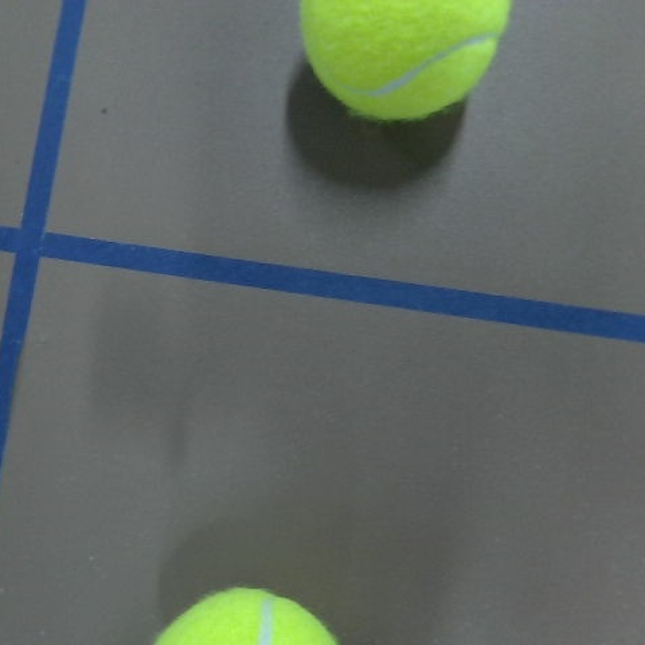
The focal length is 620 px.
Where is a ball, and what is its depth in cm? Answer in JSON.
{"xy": [397, 59], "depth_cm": 19.0}
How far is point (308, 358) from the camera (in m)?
0.239
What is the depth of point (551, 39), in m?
0.241
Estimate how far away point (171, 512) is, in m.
0.238
